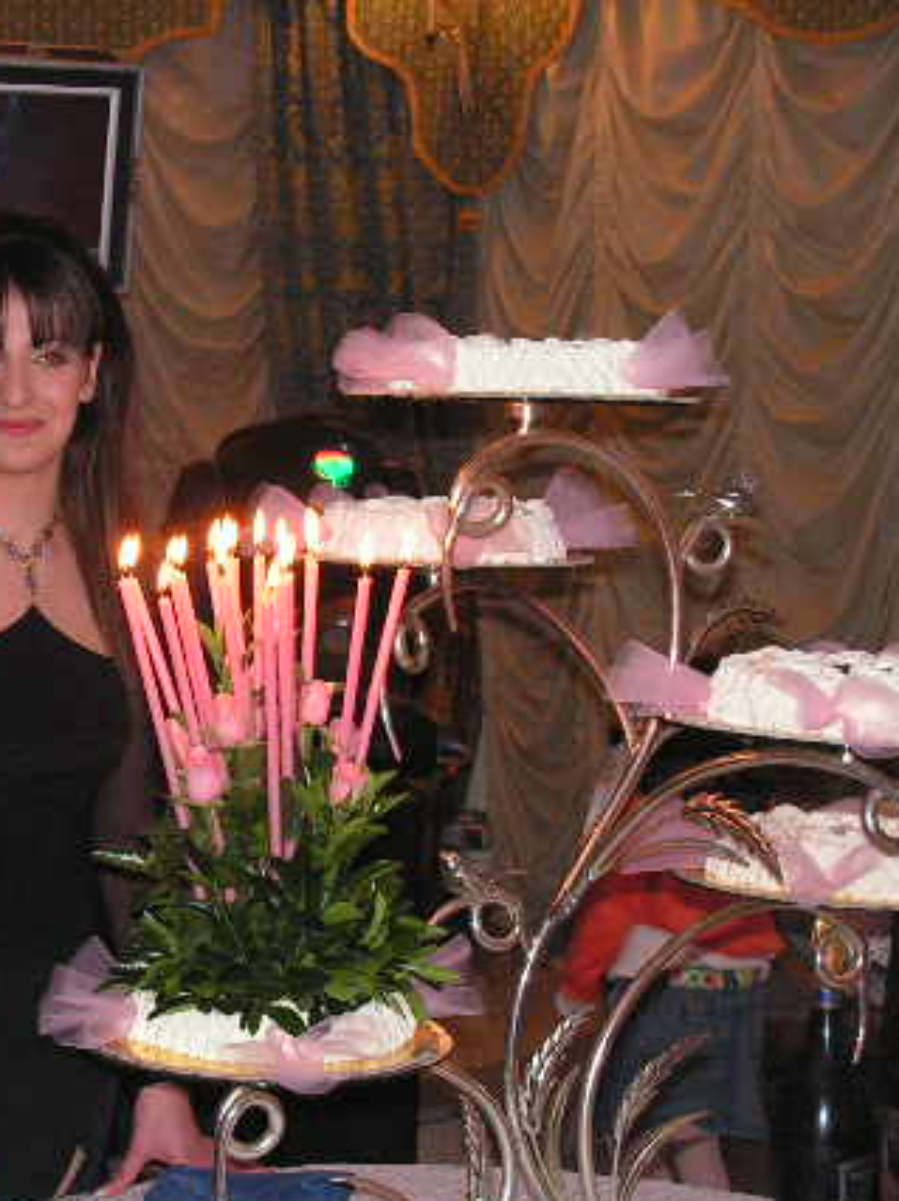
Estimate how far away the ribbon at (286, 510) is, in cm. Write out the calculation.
Edge pixels: (255, 497), (318, 530)
Actual span ~ 7.0 cm
Apparent span = sqrt((318 - 255)**2 + (530 - 497)**2) = 71 px
Focal length ~ 3170 px
Depth = focal length * actual span / apparent span = 3170 * 7.0 / 71 = 312.5 cm
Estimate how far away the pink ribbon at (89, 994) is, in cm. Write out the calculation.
Edge pixels: (89, 939), (89, 1050)
Actual span ~ 10.1 cm
Apparent span = 1050 - 939 = 111 px
Depth = focal length * actual span / apparent span = 3170 * 10.1 / 111 = 288.4 cm
